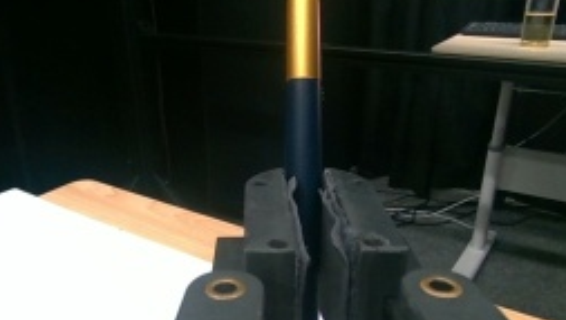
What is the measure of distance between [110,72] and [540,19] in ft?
3.870

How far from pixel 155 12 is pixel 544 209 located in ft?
5.289

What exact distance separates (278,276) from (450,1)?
195.2 cm

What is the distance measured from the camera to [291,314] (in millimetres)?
77

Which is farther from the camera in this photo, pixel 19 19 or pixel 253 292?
pixel 19 19

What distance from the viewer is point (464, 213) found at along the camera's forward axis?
1971 mm

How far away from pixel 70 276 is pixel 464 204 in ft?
6.073

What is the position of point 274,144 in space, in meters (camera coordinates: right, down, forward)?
(-0.031, -0.050, 1.591)

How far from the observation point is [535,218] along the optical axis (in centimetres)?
192.8

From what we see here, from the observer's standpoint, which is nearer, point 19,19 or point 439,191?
point 19,19

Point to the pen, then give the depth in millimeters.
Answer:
[303, 124], 108 millimeters

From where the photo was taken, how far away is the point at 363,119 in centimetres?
208.5

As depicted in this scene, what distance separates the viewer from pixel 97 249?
471 millimetres

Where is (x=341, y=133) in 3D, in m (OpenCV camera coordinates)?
(0.232, -0.107, 1.986)

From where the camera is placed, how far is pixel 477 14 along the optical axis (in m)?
1.762

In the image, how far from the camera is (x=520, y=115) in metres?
1.588

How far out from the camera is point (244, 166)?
1.638m

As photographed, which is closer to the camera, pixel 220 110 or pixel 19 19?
pixel 19 19
